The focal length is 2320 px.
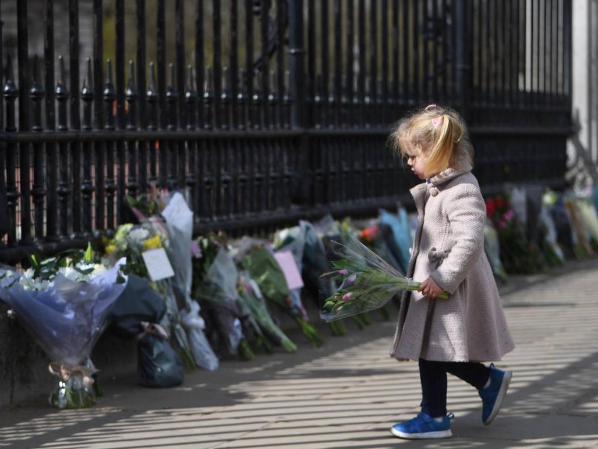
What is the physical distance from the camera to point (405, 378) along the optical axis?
1267 cm

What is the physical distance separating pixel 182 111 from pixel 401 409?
14.0ft

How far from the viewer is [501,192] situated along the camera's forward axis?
23554mm

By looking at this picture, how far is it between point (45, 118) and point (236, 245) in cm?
274

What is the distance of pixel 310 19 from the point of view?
17.8 meters

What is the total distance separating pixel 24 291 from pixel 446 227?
2306 mm

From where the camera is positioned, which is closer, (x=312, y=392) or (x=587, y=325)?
(x=312, y=392)

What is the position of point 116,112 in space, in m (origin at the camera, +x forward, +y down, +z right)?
(13.64, -0.65, -1.07)

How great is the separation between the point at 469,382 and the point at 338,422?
760mm

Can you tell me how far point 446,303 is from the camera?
967cm

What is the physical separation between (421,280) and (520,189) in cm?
1379

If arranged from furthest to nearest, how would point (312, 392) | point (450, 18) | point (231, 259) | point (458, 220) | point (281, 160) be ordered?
point (450, 18) → point (281, 160) → point (231, 259) → point (312, 392) → point (458, 220)

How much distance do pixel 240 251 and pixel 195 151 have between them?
75 centimetres

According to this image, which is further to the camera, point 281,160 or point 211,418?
point 281,160

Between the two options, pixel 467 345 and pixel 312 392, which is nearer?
pixel 467 345

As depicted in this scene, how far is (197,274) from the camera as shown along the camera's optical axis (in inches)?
547

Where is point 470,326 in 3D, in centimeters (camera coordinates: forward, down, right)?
(982, 43, 72)

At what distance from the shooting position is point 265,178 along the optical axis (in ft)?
54.5

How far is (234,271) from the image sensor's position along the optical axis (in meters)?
13.9

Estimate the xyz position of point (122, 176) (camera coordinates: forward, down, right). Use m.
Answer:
(13.64, -0.28, -1.04)

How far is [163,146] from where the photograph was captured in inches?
568

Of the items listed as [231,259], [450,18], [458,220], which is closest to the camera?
[458,220]

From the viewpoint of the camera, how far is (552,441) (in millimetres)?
9738
